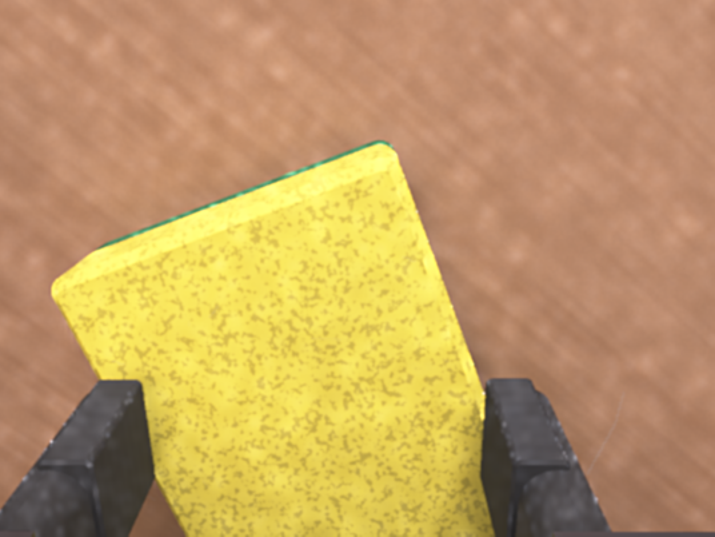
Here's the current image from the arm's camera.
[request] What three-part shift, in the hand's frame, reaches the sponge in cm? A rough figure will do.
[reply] 0 centimetres left, 1 centimetre up and 1 centimetre forward, relative to the hand.
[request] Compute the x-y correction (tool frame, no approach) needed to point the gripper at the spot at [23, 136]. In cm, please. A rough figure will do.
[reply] 6 centimetres left and 5 centimetres up in the gripper's own frame.
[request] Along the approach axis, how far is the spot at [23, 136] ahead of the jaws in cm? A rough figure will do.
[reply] 3 centimetres forward.
